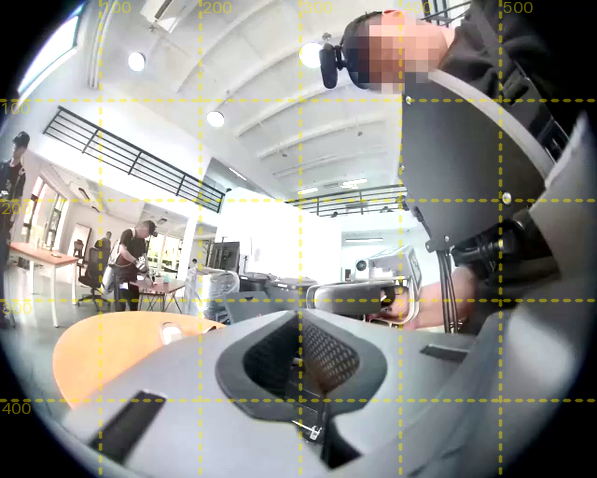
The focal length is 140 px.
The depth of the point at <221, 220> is 5.0 metres.
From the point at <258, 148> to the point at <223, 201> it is 3.2 metres.
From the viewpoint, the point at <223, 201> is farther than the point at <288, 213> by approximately 1.8 metres.
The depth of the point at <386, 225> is 3.9 metres.
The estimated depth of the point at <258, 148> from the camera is 6.2 metres.
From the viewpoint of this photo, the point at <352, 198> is 4.9 metres away.
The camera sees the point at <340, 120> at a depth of 4.5 metres.
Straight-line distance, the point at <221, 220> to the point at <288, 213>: 3.0 metres.
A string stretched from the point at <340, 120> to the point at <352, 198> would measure 3.2 metres.
